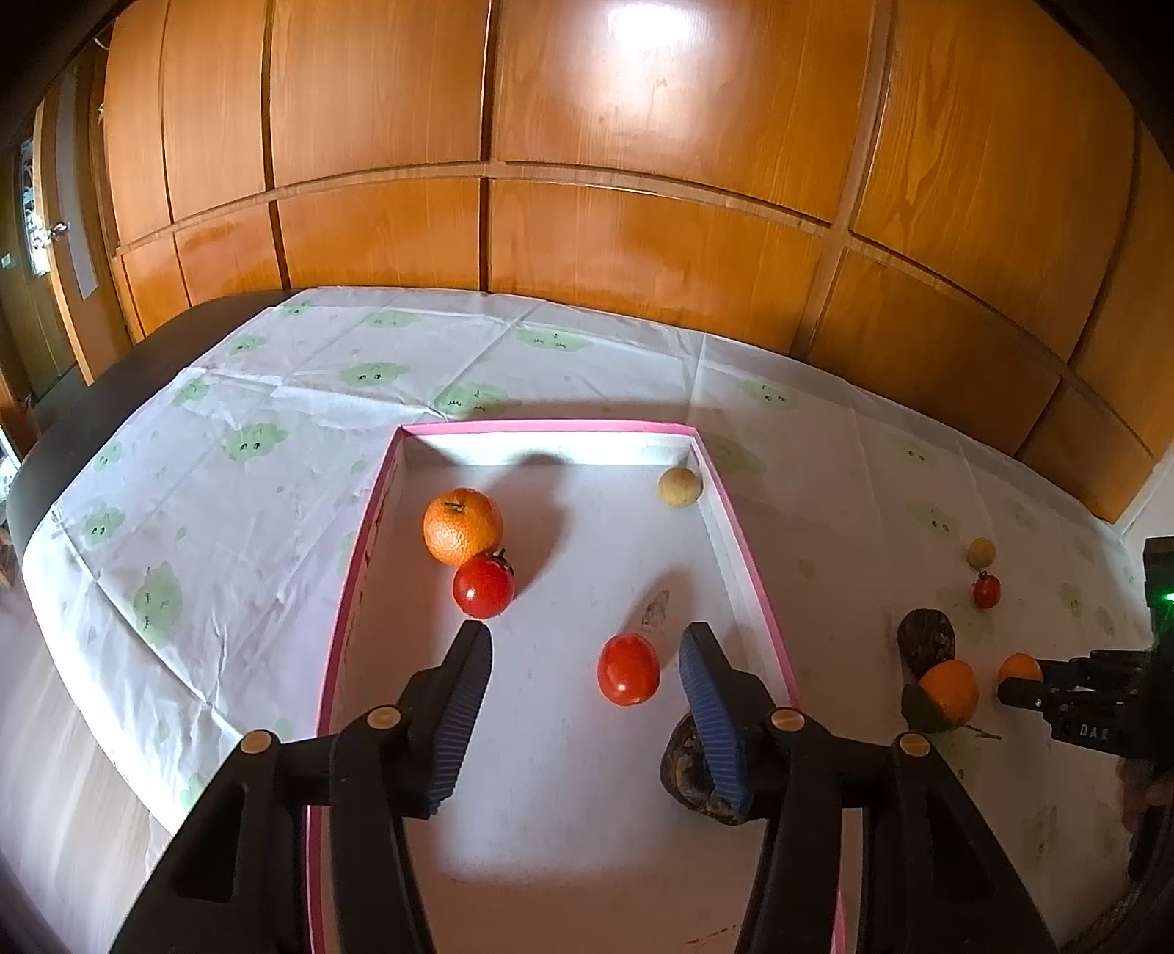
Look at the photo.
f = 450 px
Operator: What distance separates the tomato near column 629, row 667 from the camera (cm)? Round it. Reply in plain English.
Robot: The tomato near column 629, row 667 appears at a camera distance of 17 cm.
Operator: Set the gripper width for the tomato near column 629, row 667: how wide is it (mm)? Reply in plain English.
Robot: The tomato near column 629, row 667 has a width of 25 mm.
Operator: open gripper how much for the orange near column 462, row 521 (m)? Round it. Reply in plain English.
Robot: The orange near column 462, row 521 is approximately 0.04 m in width.
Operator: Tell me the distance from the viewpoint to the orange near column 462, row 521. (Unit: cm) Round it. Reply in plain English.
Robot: Measured from the camera, the orange near column 462, row 521 is 20 cm away.
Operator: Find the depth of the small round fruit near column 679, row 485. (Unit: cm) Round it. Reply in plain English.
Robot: The small round fruit near column 679, row 485 has a depth from the camera of 25 cm.
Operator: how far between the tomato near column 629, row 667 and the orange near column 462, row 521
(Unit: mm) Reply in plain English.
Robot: The 3D distance between the tomato near column 629, row 667 and the orange near column 462, row 521 comes to 97 mm.
